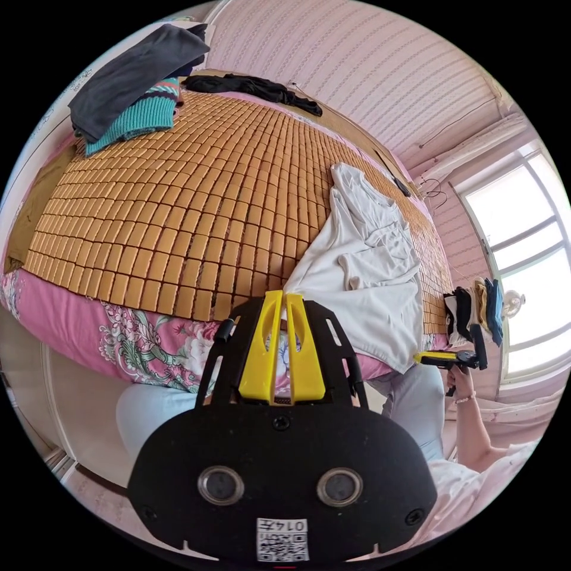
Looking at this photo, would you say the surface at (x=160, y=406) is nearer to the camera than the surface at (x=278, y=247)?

yes

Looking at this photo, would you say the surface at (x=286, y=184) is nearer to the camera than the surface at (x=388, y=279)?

yes

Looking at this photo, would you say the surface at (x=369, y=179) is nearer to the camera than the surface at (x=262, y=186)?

no

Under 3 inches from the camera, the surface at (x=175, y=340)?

no

